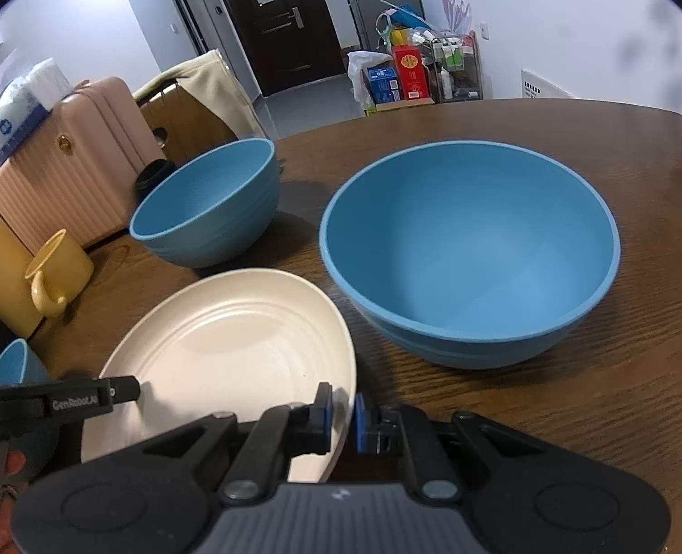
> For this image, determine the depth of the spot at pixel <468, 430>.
3.0 inches
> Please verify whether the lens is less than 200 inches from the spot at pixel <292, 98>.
yes
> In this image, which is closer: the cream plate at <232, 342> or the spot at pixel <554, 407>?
the spot at pixel <554, 407>
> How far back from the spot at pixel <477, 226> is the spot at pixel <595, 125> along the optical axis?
4.6 inches
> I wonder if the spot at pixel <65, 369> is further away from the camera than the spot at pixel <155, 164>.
no
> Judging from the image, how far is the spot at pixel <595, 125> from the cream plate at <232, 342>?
19.9 inches
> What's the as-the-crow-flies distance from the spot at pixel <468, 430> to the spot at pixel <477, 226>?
6.6 inches
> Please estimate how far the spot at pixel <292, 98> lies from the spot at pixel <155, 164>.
155.0 inches
